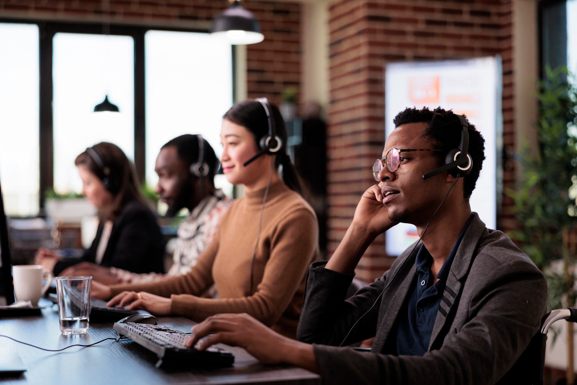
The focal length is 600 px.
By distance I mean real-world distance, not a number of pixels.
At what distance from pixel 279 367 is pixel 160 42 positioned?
506 centimetres

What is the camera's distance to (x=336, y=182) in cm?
449

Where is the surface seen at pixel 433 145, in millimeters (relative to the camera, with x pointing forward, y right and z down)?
(1304, 315, -101)

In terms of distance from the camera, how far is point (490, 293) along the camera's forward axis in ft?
3.51

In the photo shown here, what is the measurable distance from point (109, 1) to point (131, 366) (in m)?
4.96

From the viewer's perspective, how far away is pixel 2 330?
4.75 feet

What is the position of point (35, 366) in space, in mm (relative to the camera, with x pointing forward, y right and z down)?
(1045, -440, 302)

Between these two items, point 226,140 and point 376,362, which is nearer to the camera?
point 376,362

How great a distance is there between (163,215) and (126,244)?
2753mm

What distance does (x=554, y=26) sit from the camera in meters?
4.17

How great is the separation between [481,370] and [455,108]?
307cm

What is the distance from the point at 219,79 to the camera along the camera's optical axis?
18.8 feet

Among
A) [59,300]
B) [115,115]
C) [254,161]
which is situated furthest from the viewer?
[115,115]

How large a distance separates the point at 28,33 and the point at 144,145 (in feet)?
4.54

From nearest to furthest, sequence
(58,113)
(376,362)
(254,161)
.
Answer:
(376,362) < (254,161) < (58,113)

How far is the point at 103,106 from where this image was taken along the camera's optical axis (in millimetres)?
4371

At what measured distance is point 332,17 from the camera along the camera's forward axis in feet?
14.9

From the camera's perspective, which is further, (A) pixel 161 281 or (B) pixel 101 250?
(B) pixel 101 250

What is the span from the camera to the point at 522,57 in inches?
166

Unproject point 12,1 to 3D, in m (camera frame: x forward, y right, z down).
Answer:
(5.15, -2.36, -1.63)

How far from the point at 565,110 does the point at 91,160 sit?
2648 mm

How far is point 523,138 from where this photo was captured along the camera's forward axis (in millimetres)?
4148

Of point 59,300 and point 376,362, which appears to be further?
point 59,300
